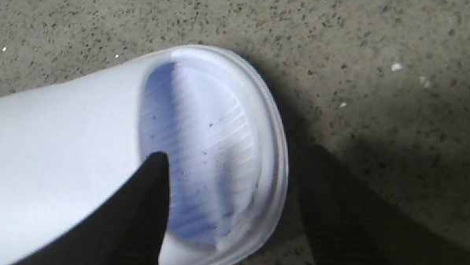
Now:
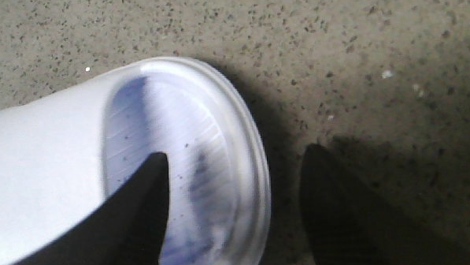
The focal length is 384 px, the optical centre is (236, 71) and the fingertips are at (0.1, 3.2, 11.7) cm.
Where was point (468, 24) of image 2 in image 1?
out of view
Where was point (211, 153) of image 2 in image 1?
[233, 131]
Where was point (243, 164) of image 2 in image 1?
[264, 142]
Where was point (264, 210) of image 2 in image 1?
[283, 181]
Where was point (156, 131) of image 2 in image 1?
[182, 111]
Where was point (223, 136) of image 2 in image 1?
[246, 115]
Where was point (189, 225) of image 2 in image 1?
[212, 195]
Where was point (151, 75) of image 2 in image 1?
[181, 60]
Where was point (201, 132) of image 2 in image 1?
[225, 113]
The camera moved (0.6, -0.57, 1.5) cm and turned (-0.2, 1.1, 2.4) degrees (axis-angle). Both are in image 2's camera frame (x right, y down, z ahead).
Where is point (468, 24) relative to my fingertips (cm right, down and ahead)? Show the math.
In image 1: out of view, so can't triangulate
Depth by eye ≈ 12.7 cm
Right of the camera = (x − centre x) × depth / focal length = (468 − 236) × 12.7 / 384 = 7.7 cm
Down from the camera = (y − centre y) × depth / focal length = (24 − 71) × 12.7 / 384 = -1.6 cm
Offset = (right, down, depth) − fingertips = (7.7, -1.6, 12.7) − (0.1, 3.2, 11.7) = (7.6, -4.8, 1.0) cm
Between the fingers? no
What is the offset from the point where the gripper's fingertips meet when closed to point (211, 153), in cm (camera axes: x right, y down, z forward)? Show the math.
In image 1: (233, 131)
Lens distortion: small
Corrected for the turn = (233, 131) rotated by (0.2, -1.1, -2.4) degrees = (228, 130)
Disparity in y = 130 − 153 = -23 px
Pixels from centre = 130 − 71 = 59 px
Depth = (focal length × move down − pixels from centre × move ahead) / disparity = (384 × (-0.57) − 59 × 1.5) / (-23) = (-218.88 − 88.5) / (-23) = -307.38 / (-23) = 13.4 cm
Right of the camera = (x − centre x) × depth / focal length = (211 − 236) × 13.4 / 384 = -0.9 cm
Down from the camera = (y − centre y) × depth / focal length = (153 − 71) × 13.4 / 384 = 2.9 cm
Offset = (right, down, depth) − fingertips = (-0.9, 2.9, 13.4) − (0.1, 3.2, 11.7) = (-1.0, -0.3, 1.7) cm
Between the fingers? no
